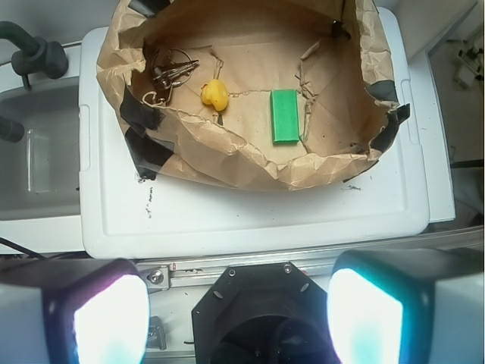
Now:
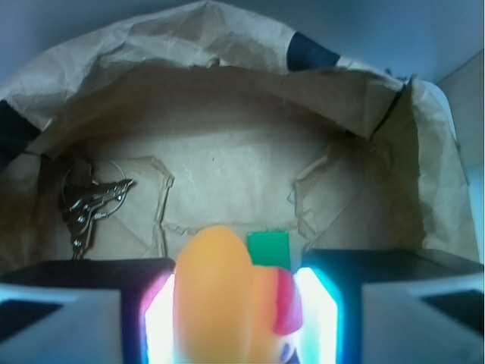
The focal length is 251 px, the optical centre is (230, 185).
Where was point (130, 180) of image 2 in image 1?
[196, 60]
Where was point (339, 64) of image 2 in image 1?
out of view
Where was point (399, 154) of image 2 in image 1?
[351, 16]
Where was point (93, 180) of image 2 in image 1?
[171, 62]
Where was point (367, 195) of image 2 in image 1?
[345, 72]
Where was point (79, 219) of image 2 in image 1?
[164, 83]
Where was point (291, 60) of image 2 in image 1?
out of view
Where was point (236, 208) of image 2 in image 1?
[262, 80]
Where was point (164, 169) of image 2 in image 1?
[217, 56]
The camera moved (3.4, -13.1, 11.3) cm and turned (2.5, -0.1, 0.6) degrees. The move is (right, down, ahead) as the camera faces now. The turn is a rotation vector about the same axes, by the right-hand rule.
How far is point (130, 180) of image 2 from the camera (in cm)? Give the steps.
In image 1: (196, 60)
Lens distortion: small
Corrected for the turn = (196, 60) rotated by (-2.5, 0.1, -0.6) degrees = (196, 74)
Shift in y = 74 - 180 = -106 px
Pixels from centre = 74 - 185 = -111 px
Depth = (focal length × move down - pixels from centre × move ahead) / shift = (251 × (-13.1) - (-111) × 11.3) / (-106) = (-3288.1 - (-1254.3)) / (-106) = -2033.8 / (-106) = 19.2 cm
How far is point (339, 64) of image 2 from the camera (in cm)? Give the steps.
In image 1: out of view, so can't triangulate
Estimated depth ≈ 9.4 cm
